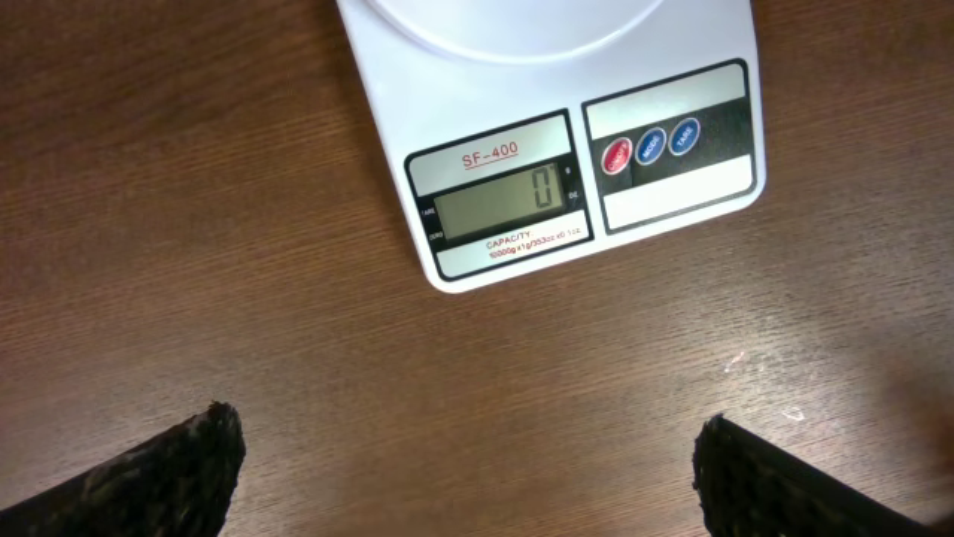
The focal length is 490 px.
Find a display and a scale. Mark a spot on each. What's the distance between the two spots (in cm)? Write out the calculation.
Display: pixel (522, 194), depth ≈ 19.9 cm
Scale: pixel (568, 109), depth ≈ 19.1 cm
Difference across the image ≈ 3.7 cm
Depth difference = 19.9 - 19.1 = 0.8 cm
Distance = sqrt(difference across the image^2 + depth difference^2) = sqrt(3.7^2 + 0.8^2) = 3.8 cm
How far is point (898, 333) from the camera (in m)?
0.241
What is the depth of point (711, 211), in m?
0.209
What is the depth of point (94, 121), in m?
0.203
